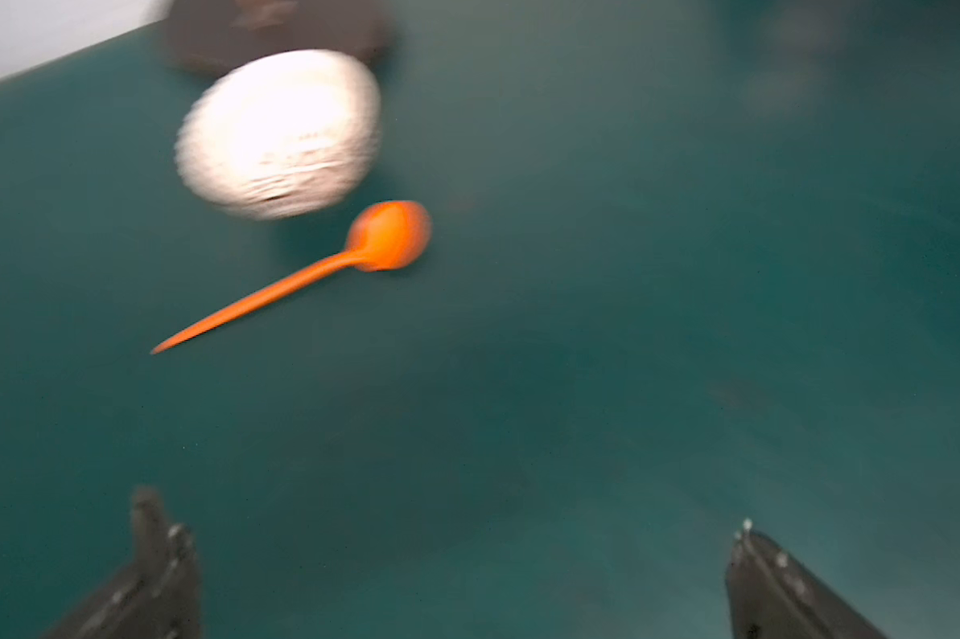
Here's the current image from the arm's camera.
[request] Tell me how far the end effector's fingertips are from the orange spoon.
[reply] 24.3 cm
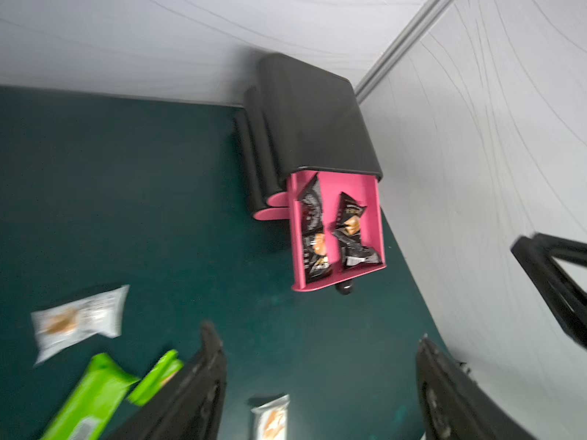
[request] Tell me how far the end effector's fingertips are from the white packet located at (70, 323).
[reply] 32.8 cm
